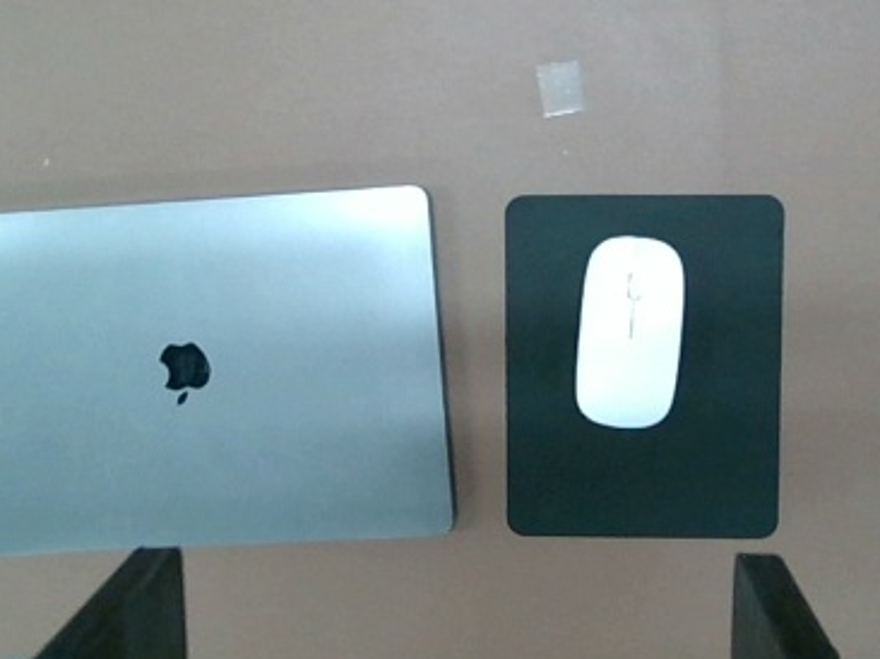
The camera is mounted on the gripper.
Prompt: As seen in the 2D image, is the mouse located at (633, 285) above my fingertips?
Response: Yes.

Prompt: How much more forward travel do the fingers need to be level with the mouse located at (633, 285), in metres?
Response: 0.369 metres.

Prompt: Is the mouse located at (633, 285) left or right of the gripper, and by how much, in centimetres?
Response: Right: 7.4 centimetres.

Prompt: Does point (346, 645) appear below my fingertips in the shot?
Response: Yes.

